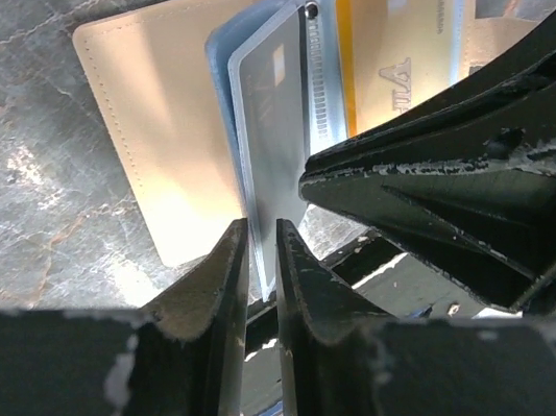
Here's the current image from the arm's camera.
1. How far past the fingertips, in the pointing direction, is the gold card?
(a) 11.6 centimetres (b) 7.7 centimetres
(b)
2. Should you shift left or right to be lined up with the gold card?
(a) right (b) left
(a)
